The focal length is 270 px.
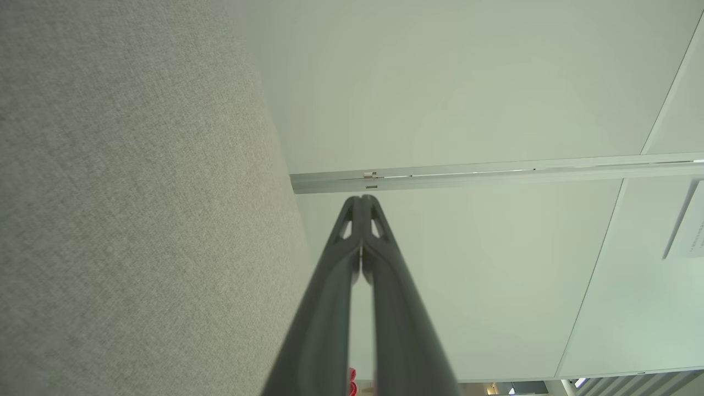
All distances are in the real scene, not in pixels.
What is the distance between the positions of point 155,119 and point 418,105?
0.593 meters

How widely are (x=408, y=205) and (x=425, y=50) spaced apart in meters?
0.436

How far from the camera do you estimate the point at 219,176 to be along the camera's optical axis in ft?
0.795

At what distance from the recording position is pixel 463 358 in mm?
1185

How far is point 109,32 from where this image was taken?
0.146 meters

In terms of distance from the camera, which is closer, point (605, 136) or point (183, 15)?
point (183, 15)

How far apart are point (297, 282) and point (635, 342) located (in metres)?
1.506

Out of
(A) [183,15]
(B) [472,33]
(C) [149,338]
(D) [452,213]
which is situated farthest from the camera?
(D) [452,213]

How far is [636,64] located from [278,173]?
0.820 m

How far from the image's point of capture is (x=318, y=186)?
81.8cm

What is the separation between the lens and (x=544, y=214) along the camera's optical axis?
32.02 inches

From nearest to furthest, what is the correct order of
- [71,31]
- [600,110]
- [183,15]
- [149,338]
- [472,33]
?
[71,31] → [149,338] → [183,15] → [472,33] → [600,110]

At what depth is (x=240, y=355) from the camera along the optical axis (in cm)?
25.9

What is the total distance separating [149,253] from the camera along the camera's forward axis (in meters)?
0.168

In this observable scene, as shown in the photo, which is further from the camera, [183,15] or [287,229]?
[287,229]

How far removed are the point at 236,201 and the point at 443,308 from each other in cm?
102.1

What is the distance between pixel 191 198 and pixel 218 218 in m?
0.037

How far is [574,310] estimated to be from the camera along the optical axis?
1.016 m

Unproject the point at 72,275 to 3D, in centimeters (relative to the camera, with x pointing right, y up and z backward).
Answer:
(-13.8, -4.3, -12.5)

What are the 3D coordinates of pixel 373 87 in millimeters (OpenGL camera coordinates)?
(51, 247, -649)

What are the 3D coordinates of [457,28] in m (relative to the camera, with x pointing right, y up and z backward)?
(0.227, 0.344, -0.567)

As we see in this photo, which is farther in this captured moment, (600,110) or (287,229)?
(600,110)

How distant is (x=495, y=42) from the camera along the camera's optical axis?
576mm
